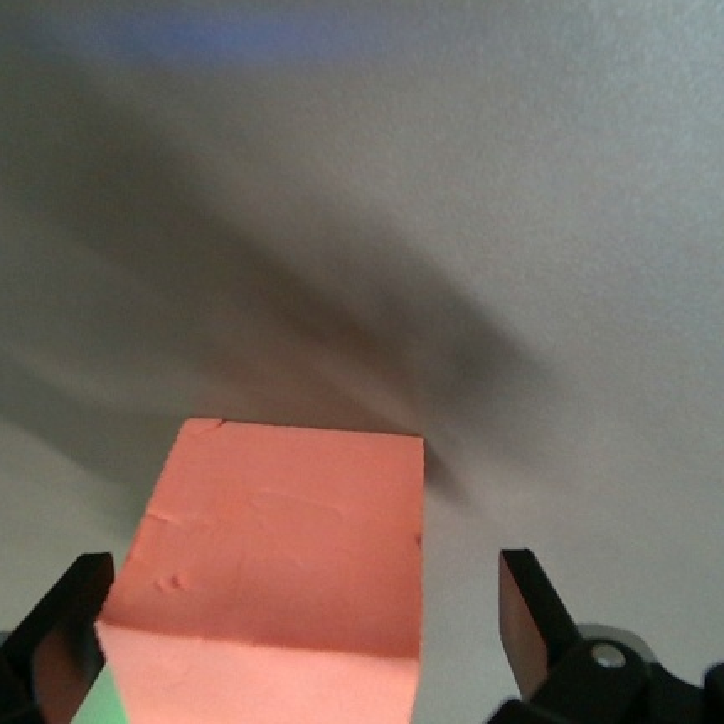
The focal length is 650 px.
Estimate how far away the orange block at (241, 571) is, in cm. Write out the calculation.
Physical size ≈ 5.7 cm
Edges: (122, 570), (420, 574)
Size in the image = √((420 - 122)² + (574 - 570)²) = 298 px
Depth = focal length × physical size / size in the image = 650 × 5.7 / 298 = 12.4 cm
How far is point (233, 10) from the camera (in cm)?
11.0
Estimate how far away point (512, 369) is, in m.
0.145
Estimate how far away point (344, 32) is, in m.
0.111
